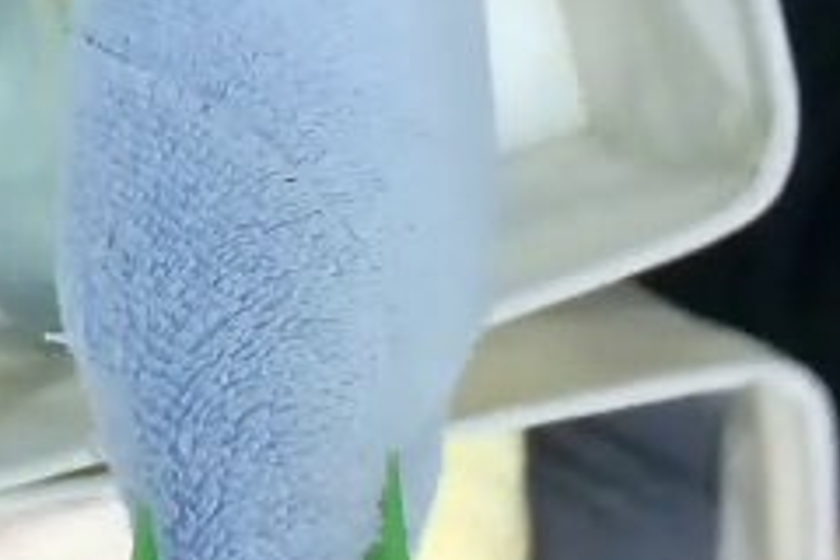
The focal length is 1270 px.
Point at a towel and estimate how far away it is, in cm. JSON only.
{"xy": [260, 201], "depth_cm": 14.1}
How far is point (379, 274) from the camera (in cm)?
14.2
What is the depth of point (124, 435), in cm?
13.5
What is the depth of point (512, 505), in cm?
42.3
